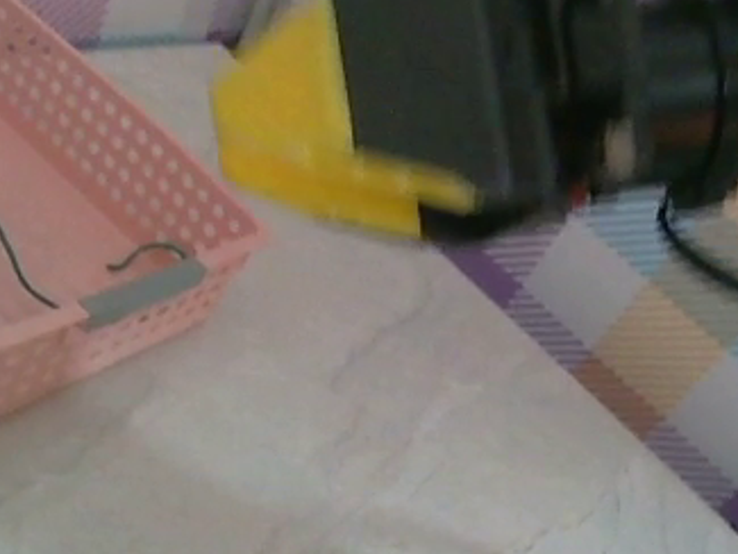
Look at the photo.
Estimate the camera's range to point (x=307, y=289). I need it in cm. ~65.9 centimeters.
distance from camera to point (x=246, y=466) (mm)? ~516 millimeters.
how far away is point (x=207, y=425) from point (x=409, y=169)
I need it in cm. ~36.8 centimeters.
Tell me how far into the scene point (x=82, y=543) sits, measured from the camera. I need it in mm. ~441 millimeters.
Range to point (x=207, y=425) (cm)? ~52.7 centimeters.
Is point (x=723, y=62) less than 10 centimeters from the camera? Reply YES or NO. NO.
